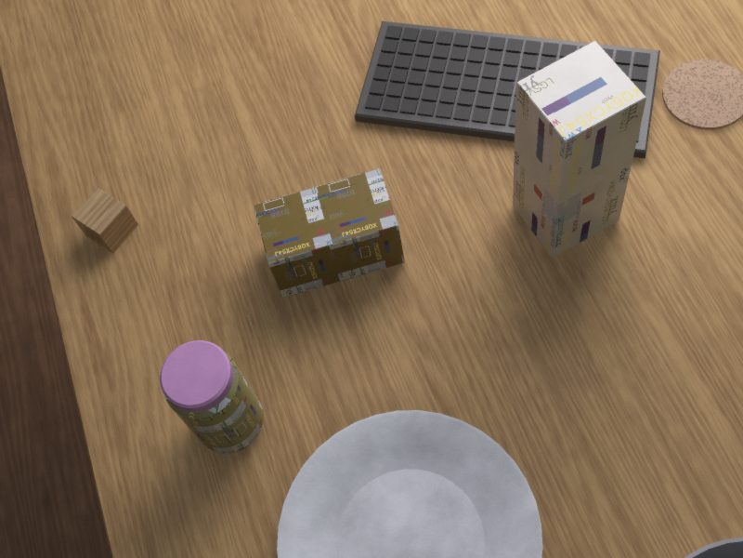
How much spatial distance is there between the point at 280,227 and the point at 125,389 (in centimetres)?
21.5

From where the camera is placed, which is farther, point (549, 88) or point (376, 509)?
point (376, 509)

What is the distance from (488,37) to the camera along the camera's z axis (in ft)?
3.450

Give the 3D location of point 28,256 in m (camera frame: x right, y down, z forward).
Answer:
(-0.690, -0.046, 1.957)

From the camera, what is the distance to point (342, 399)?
2.949ft

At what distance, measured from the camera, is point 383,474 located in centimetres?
85.8

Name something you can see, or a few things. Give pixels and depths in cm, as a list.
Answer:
- box (574, 146): 78.0 cm

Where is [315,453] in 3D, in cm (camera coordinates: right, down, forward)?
(-4.9, 15.3, 85.3)

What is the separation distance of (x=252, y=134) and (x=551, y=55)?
0.329 metres

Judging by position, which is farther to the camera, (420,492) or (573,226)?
(573,226)

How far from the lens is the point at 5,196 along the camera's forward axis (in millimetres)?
2030

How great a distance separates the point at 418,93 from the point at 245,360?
1.100ft

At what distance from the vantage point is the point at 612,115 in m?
0.772

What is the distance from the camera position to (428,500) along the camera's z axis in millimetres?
843

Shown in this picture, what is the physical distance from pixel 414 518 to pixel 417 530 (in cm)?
1.1

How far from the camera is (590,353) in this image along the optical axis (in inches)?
35.09

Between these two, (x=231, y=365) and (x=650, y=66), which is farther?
(x=650, y=66)

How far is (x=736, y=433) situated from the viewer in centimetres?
84.3
